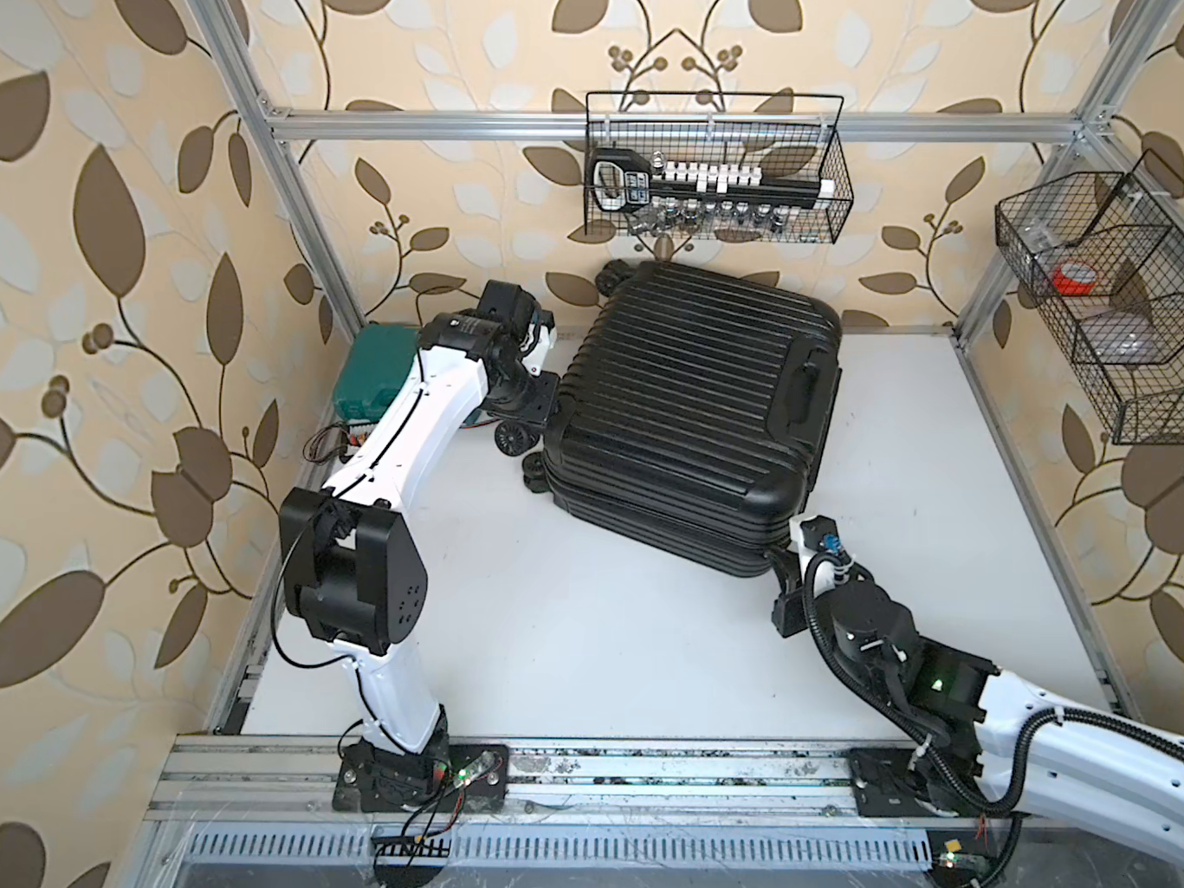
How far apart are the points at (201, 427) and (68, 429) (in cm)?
20.1
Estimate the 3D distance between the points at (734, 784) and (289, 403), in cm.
85.1
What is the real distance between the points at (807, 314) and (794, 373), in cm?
11.6
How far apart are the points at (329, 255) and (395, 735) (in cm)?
82.6
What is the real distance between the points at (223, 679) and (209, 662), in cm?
5.1
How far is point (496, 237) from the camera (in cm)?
111.2
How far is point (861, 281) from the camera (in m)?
1.187
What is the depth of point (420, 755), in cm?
64.4
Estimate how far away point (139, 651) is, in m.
0.726
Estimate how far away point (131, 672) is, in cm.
71.9
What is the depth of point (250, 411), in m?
0.972
